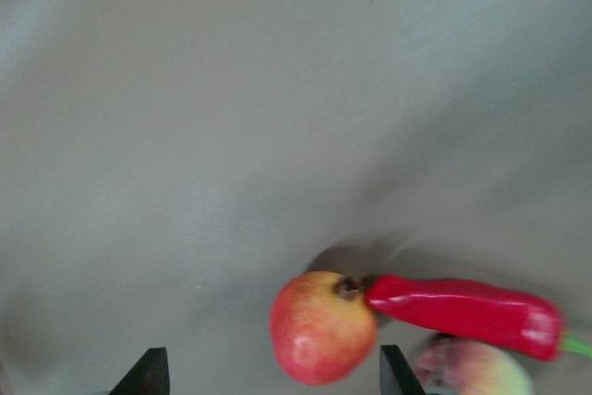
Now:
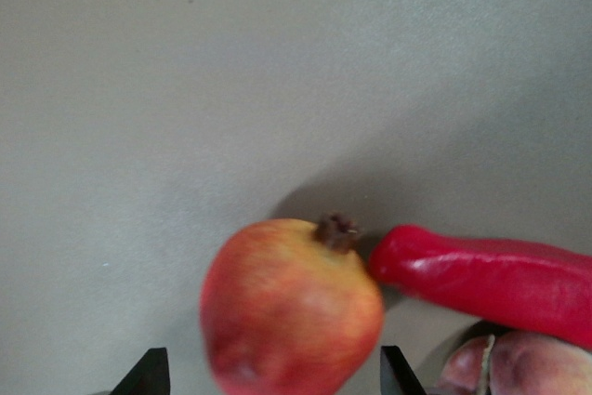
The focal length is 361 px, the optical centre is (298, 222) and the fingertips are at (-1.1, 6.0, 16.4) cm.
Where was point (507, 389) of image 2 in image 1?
[449, 370]
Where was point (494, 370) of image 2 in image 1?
[445, 359]
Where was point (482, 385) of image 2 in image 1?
[439, 368]
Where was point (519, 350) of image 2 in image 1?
[458, 347]
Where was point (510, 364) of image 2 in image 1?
[453, 355]
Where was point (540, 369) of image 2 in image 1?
[466, 358]
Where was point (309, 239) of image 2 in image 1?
[330, 291]
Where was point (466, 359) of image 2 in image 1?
[430, 353]
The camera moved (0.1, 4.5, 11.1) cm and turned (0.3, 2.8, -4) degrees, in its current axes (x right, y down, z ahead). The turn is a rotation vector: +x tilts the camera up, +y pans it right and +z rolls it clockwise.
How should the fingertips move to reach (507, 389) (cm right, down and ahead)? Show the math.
Same point in image 1: (449, 370)
Lens distortion: small
Corrected for the turn = (449, 370) rotated by (-0.3, -2.8, 4) degrees = (419, 379)
Disparity in x = 419 − 507 = -88 px
Pixels from centre = 419 − 298 = 121 px
Depth = (focal length × move right − pixels from centre × move ahead) ÷ disparity = (361 × 0.1 − 121 × 11.1) ÷ (-88) = (36.1 − 1343.1) ÷ (-88) = -1307 ÷ (-88) = 14.9 cm
Right of the camera ≈ 8.8 cm
Down from the camera ≈ 7.0 cm
Offset = (right, down, depth) − fingertips = (8.8, 7.0, 14.9) − (-1.1, 6.0, 16.4) = (9.9, 1.0, -1.5) cm
Between the fingers? no
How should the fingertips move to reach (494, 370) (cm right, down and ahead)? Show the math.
Same point in image 1: (445, 359)
Lens distortion: small
Corrected for the turn = (445, 359) rotated by (-0.3, -2.8, 4) degrees = (415, 368)
Disparity in x = 415 − 494 = -79 px
Pixels from centre = 415 − 298 = 117 px
Depth = (focal length × move right − pixels from centre × move ahead) ÷ disparity = (361 × 0.1 − 117 × 11.1) ÷ (-79) = (36.1 − 1298.7) ÷ (-79) = -1262.6 ÷ (-79) = 16.0 cm
Right of the camera ≈ 8.9 cm
Down from the camera ≈ 6.6 cm
Offset = (right, down, depth) − fingertips = (8.9, 6.6, 16.0) − (-1.1, 6.0, 16.4) = (10.0, 0.6, -0.4) cm
Between the fingers? no
